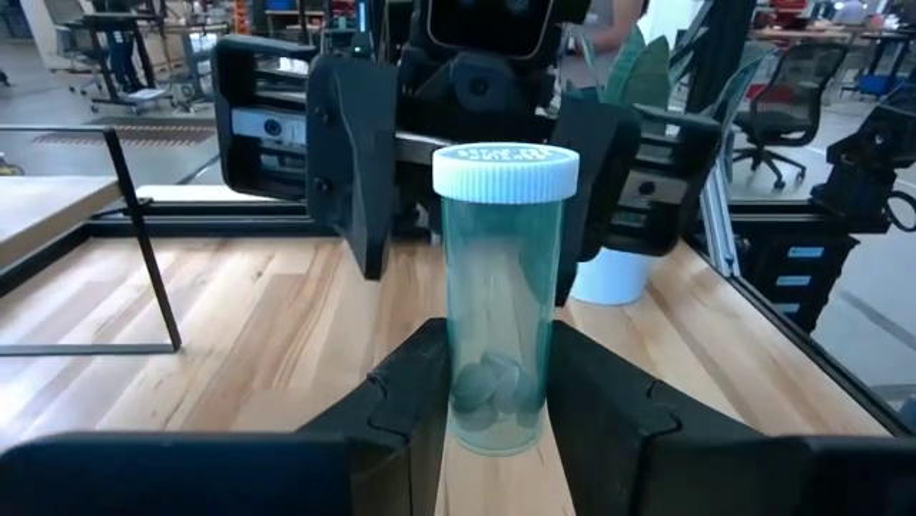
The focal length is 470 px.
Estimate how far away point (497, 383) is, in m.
0.093
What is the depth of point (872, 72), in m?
4.066
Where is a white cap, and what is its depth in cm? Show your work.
Pixel: (484, 172)
Edges: (432, 170), (576, 176)
Size in pixels = √((576 − 432)² + (176 − 170)²) = 144 px
Real size ≈ 2.6 cm
Depth = focal length × real size / size in pixels = 470 × 2.6 / 144 = 8.5 cm
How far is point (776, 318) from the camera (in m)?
0.435
